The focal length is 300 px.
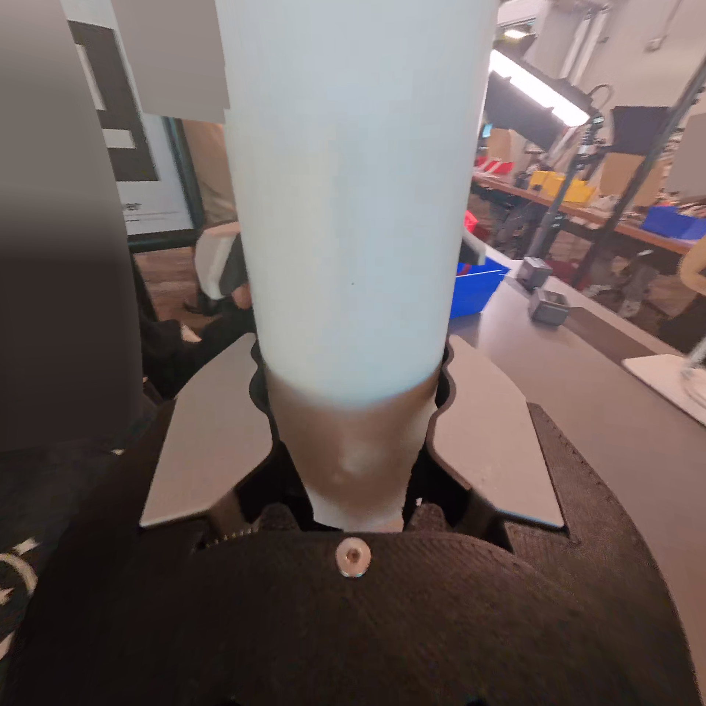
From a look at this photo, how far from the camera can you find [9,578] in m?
0.143

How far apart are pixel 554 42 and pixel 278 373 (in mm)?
6944

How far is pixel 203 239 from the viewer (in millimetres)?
111

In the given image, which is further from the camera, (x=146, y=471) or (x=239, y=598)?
(x=146, y=471)

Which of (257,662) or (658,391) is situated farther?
(658,391)

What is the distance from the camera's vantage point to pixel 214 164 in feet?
2.672

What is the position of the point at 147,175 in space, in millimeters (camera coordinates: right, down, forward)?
(-286, -247, 412)

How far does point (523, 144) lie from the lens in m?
2.643

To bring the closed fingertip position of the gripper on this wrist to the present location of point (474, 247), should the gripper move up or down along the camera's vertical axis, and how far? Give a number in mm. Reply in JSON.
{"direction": "up", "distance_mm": 30}

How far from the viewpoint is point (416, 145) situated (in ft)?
0.213

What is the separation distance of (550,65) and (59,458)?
700.7 centimetres

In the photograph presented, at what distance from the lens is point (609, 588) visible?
1.96 inches

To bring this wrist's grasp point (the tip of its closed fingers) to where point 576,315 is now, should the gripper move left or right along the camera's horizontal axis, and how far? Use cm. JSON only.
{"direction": "right", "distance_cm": 51.2}

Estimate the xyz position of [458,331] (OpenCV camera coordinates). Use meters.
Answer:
(0.202, -0.040, 0.566)

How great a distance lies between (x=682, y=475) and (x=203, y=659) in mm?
557

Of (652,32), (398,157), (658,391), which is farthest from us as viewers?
(652,32)

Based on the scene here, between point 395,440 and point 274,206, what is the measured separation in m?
0.081

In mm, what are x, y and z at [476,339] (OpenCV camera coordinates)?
(230, -24, 553)

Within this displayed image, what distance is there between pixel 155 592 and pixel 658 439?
0.594 meters

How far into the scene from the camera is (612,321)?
0.682 metres

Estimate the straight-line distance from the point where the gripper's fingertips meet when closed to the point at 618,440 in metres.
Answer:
0.463

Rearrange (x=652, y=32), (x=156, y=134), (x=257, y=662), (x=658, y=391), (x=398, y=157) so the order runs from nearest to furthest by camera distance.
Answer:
(x=257, y=662)
(x=398, y=157)
(x=156, y=134)
(x=658, y=391)
(x=652, y=32)

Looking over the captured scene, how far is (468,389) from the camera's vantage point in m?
0.093

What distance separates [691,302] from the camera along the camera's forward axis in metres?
1.611

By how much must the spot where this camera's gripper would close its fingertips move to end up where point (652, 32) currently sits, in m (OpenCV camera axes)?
(3.666, -3.918, 3.481)

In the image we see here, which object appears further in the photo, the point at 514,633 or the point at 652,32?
the point at 652,32

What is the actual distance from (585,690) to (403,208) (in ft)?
0.279
